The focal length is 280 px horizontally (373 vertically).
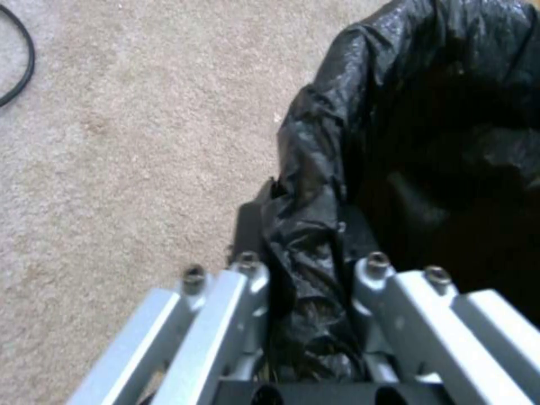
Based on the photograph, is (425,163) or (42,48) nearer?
(425,163)

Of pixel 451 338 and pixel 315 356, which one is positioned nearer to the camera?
pixel 451 338

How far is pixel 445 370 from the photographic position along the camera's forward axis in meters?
0.061

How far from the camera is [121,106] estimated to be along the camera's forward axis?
1.269ft

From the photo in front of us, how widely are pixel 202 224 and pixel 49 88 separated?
254 mm

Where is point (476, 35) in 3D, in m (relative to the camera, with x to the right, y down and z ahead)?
(0.119, -0.072, 0.158)

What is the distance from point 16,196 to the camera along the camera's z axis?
0.313m

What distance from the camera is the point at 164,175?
1.196ft

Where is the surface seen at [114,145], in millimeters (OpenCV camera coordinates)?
(-207, -56, 364)

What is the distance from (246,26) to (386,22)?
15.68 inches

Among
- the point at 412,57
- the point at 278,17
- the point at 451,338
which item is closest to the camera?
the point at 451,338

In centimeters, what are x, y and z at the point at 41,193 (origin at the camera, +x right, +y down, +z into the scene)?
(-26.9, -0.7, 32.0)

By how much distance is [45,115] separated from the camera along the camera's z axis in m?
0.357

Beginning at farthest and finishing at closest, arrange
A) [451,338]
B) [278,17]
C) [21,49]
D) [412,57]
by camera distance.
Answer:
[278,17] > [21,49] > [412,57] > [451,338]

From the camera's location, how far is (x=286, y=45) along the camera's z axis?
0.503 m

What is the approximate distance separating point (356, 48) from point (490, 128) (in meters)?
0.114

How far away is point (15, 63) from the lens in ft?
1.222

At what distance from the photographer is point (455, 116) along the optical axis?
183 millimetres

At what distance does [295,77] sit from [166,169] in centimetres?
25.1

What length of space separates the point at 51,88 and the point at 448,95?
462mm

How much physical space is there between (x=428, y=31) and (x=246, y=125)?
29.5 centimetres

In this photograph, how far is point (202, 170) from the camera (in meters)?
0.381

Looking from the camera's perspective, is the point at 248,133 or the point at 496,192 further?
the point at 248,133
